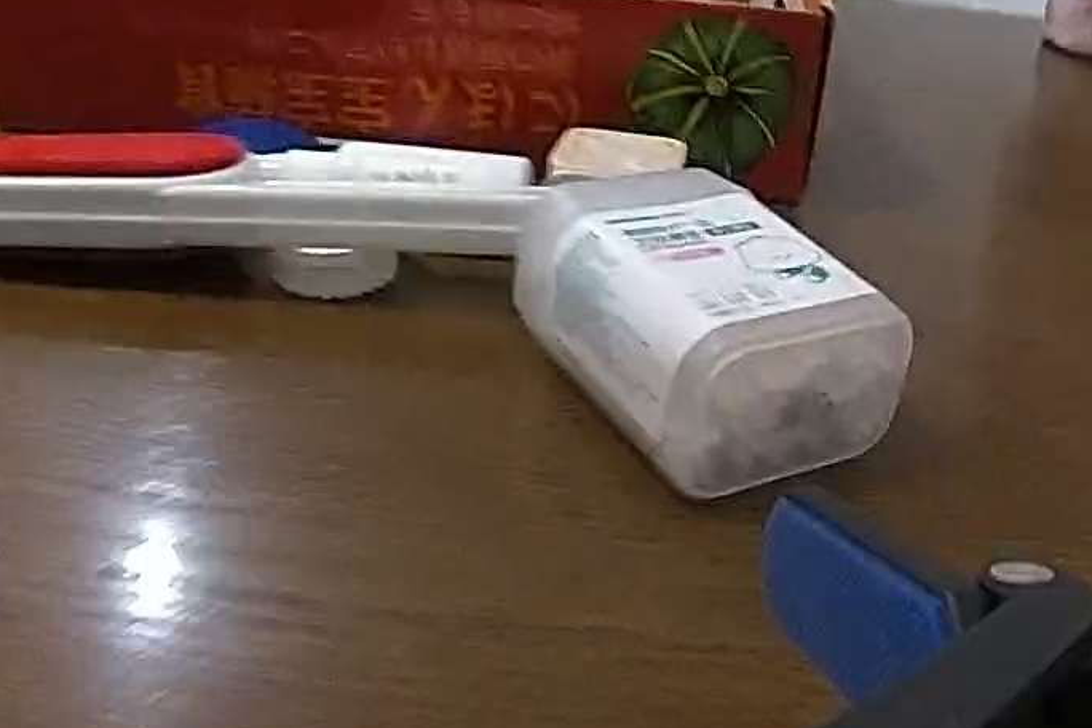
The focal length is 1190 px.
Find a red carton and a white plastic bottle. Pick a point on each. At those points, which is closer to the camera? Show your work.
Red carton: at (479, 26), depth ≈ 41.1 cm
White plastic bottle: at (701, 321), depth ≈ 23.8 cm
Depths: 23.8 < 41.1
Closer to the camera: white plastic bottle
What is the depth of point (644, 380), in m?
0.244
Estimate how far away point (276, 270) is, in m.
0.339
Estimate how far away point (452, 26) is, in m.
0.413
